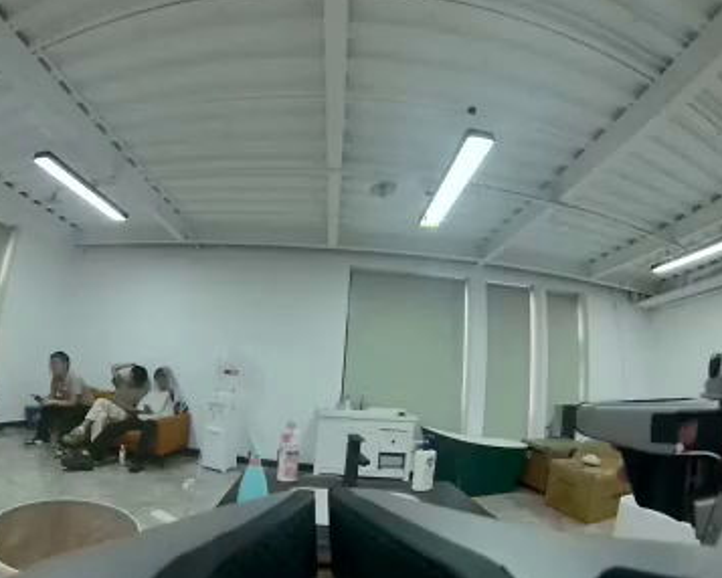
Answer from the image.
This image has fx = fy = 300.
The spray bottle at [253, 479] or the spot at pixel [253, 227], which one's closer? The spray bottle at [253, 479]
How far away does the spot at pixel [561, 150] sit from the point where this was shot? 7.0 ft
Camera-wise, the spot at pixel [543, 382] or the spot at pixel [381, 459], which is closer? The spot at pixel [381, 459]
